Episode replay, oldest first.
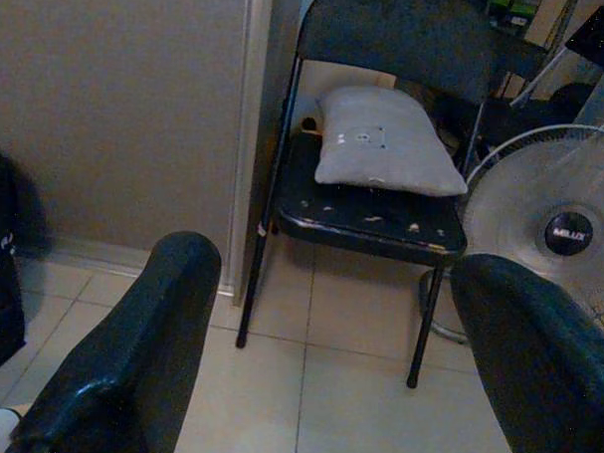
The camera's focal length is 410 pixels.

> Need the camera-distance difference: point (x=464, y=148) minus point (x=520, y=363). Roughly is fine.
814 mm
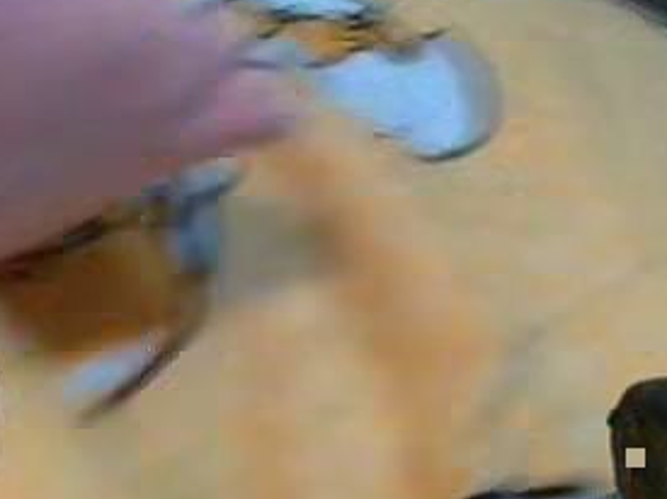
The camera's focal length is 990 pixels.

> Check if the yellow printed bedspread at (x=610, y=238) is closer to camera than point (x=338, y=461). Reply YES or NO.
NO
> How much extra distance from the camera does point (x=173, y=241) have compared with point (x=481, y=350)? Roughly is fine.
56 mm
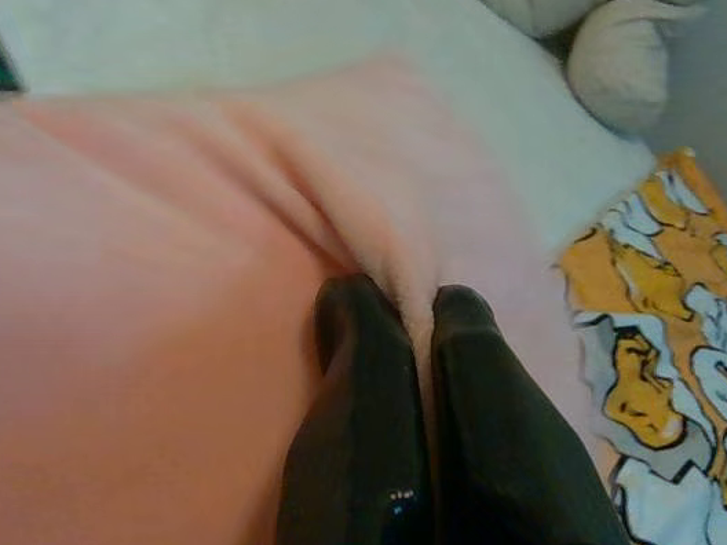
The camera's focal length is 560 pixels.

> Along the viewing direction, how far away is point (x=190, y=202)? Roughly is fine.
113 mm
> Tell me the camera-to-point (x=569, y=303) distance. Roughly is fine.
534 mm
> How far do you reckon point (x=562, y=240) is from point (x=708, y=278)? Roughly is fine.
320 mm
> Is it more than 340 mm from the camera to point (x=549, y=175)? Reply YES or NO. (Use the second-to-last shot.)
YES
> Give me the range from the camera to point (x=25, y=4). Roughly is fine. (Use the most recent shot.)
380 mm
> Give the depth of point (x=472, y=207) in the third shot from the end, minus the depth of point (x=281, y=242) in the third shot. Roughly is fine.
828 mm
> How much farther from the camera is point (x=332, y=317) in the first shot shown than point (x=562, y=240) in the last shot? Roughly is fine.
410 mm
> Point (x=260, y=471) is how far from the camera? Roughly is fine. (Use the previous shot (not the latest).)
290 mm
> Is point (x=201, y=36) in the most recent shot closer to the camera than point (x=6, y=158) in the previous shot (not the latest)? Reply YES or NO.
NO
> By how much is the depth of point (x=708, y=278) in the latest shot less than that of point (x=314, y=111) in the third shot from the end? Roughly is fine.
317 mm
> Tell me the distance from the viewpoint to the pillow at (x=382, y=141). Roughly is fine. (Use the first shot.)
786 mm
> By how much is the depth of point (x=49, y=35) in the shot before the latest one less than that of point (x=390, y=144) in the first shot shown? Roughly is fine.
510 mm
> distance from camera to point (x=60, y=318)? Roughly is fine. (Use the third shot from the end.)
916 mm
